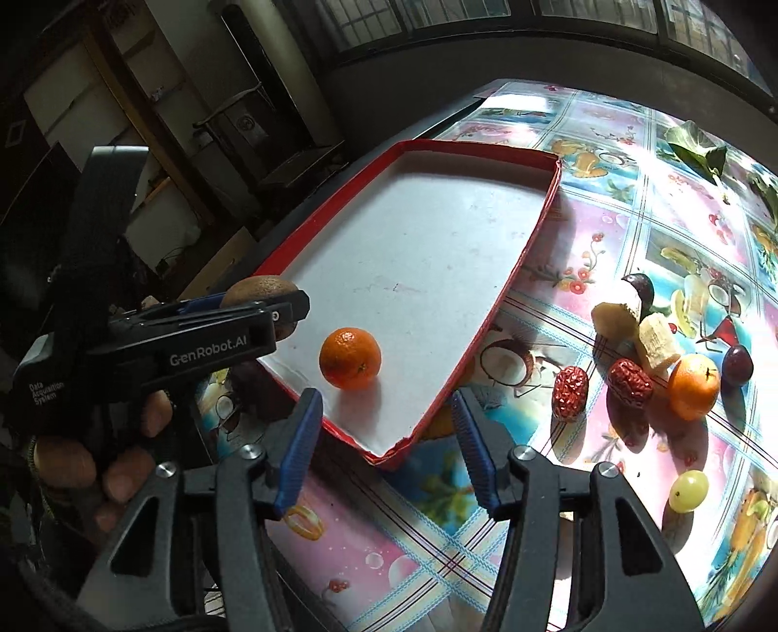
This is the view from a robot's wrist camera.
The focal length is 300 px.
In camera-relative terms, what left/right, up/down and forward/back movement carries the kiwi at (258,287) to the position of the small orange at (350,359)? Use mm.
Answer:
Right 56 mm / down 40 mm / back 6 mm.
Is the small orange at (350,359) too wide for a parallel gripper with a 20 mm stroke? Yes or no?
Answer:
Yes.
